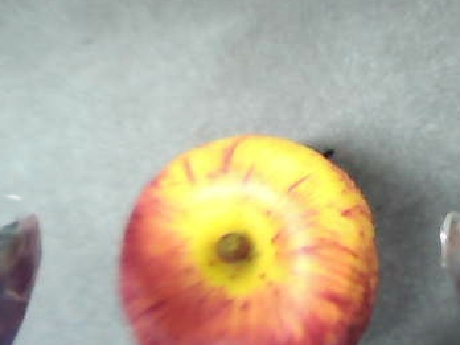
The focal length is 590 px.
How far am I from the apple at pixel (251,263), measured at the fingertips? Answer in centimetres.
I'd put it at 1.1 cm.
